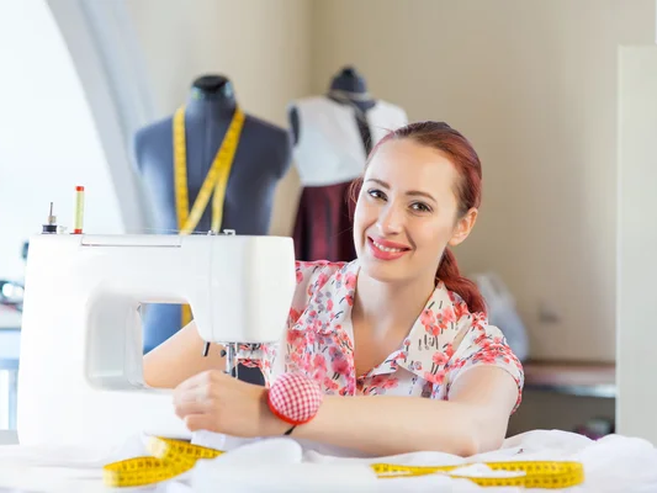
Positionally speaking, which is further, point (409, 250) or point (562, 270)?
point (562, 270)

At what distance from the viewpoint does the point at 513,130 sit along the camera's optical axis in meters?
4.89

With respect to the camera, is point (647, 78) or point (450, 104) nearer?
point (647, 78)

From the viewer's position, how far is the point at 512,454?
54.3 inches

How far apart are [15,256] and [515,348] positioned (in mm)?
2169

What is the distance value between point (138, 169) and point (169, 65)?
0.74 m

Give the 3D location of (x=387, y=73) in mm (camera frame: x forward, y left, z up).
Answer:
(5109, -293, 857)

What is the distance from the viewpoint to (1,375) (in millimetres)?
3641

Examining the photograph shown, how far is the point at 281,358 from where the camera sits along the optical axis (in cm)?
184

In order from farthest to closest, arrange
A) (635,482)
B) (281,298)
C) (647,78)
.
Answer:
(647,78) > (281,298) > (635,482)

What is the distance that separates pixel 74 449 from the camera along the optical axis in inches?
54.3

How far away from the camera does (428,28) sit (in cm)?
504

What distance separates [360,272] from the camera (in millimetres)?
1829

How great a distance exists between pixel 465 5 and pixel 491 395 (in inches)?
148

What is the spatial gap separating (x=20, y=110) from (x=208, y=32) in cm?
88

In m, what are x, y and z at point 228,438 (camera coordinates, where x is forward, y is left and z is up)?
(1.26, 0.12, -0.23)

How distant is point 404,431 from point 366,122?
264 cm

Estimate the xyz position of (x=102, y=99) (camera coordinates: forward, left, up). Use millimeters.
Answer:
(3651, 794, 519)

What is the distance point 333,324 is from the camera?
178cm

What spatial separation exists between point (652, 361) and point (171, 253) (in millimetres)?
1846

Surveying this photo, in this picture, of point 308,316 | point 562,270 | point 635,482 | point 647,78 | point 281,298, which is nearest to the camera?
point 635,482

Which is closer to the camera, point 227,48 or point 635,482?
point 635,482

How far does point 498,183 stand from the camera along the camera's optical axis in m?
4.92
